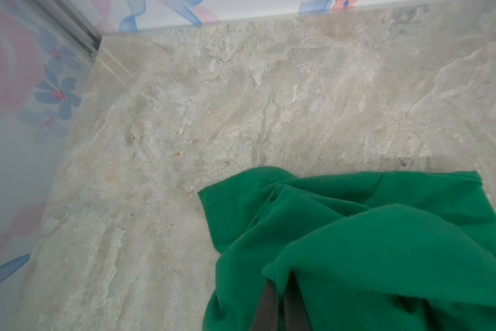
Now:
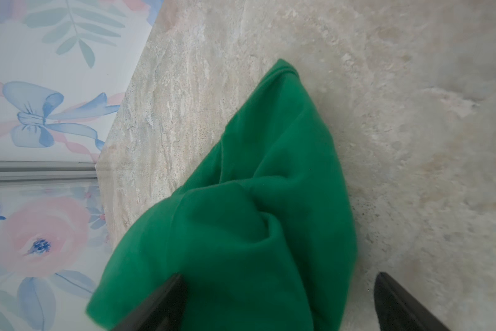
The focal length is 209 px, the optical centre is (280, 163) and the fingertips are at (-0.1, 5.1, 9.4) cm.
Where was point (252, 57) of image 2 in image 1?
[414, 134]
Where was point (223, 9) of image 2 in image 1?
[401, 81]
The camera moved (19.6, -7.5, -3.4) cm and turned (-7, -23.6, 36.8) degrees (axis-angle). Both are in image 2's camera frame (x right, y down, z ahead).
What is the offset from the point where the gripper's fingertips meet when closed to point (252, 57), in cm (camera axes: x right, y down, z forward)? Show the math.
Match in image 1: (414, 134)
Lens distortion: small
Corrected for the turn = (414, 134) rotated by (7, 23.6, -36.8) degrees = (509, -63)
Disparity in x = 509 - 252 = 257 px
Pixels from centre = 509 - 280 = 229 px
Depth = (focal length * move right - pixels from centre * move ahead) / disparity = (209 * 19.6 - 229 * (-3.4)) / 257 = (4096.4 - (-778.6)) / 257 = 4875 / 257 = 19.0 cm
Right of the camera ≈ -2.6 cm
Down from the camera ≈ -9.0 cm
From the fingertips = (right, down, depth) - fingertips = (-2.6, -9.0, 19.0) - (-0.1, 5.1, 9.4) = (-2.5, -14.1, 9.6) cm
Between the fingers? no
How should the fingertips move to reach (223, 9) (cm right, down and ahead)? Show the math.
Match in image 1: (401, 81)
Lens distortion: small
Corrected for the turn = (401, 81) rotated by (7, 23.6, -36.8) degrees = (438, -104)
Disparity in x = 438 - 223 = 215 px
Pixels from centre = 438 - 280 = 158 px
Depth = (focal length * move right - pixels from centre * move ahead) / disparity = (209 * 19.6 - 158 * (-3.4)) / 215 = (4096.4 - (-537.2)) / 215 = 4633.6 / 215 = 21.6 cm
Right of the camera ≈ -5.9 cm
Down from the camera ≈ -14.9 cm
From the fingertips = (right, down, depth) - fingertips = (-5.9, -14.9, 21.6) - (-0.1, 5.1, 9.4) = (-5.8, -20.0, 12.2) cm
Between the fingers? no
